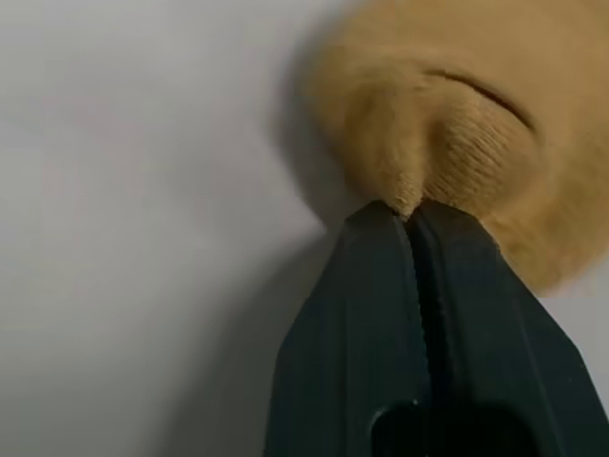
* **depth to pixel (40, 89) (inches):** 4
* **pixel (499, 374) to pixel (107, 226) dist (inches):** 2
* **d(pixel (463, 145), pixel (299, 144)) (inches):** 1
